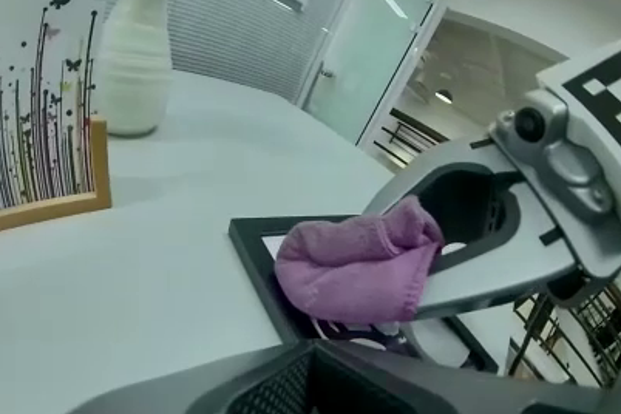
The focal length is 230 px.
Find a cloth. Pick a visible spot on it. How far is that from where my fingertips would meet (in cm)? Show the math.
Where the fingertips would meet: at (326, 328), depth ≈ 11.0 cm
Cloth: at (362, 269), depth ≈ 10.1 cm
Ahead = object depth − fingertip depth = 10.1 − 11.0 = -0.9 cm
Right of the fingertips ≈ 1.5 cm
Down from the fingertips ≈ -3.2 cm
Total distance = √(ahead² + right² + down²) = √((-0.9)² + 1.5² + (-3.2)²) = 3.6 cm
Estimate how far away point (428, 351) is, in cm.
14.4
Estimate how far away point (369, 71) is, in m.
1.830
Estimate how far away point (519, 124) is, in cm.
8.9
